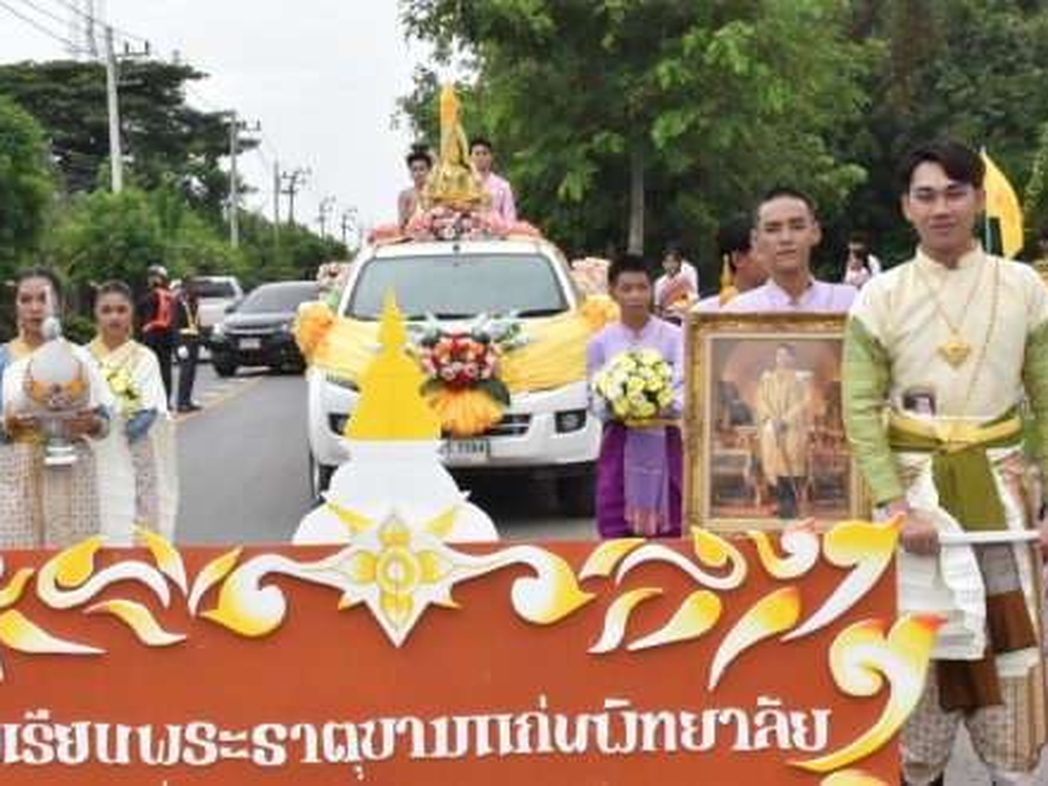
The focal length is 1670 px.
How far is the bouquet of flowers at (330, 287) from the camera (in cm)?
1258.6
